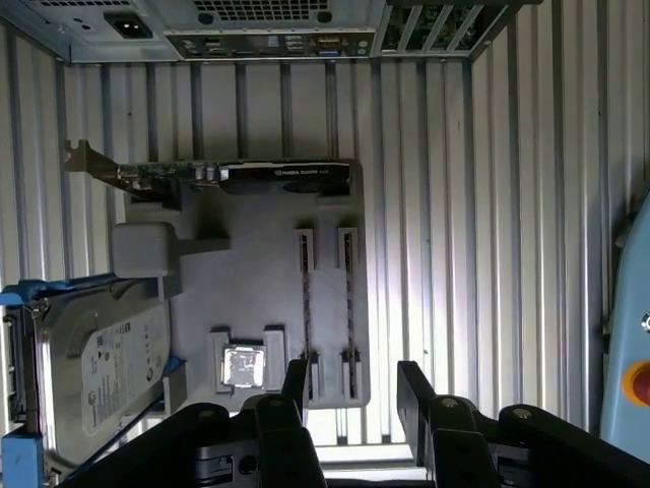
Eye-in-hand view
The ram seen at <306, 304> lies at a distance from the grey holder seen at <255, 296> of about 2 inches.
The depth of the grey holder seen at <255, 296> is 14 inches.
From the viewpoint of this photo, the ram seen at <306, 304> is 13 inches away.
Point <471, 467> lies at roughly 3 inches from the camera.
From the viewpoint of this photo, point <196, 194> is 13 inches away.
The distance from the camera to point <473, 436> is 4 inches.
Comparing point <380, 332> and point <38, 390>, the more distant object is point <380, 332>.
